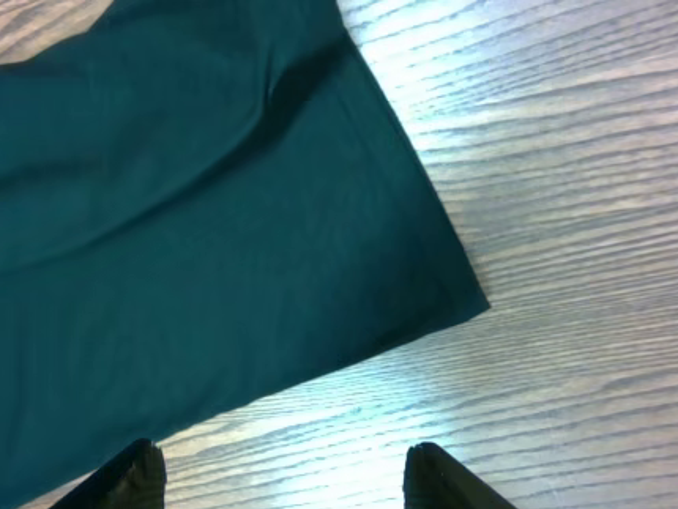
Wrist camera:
(1) What is the lateral distance, with direction, from the gripper tips to the dark fabric at (117, 229)? (in metres)
Solution: Left: 0.107 m
(2) How far forward along the gripper's axis does the dark fabric at (117, 229) sit relative to the gripper's fingertips? (in metres)
Solution: 0.239 m
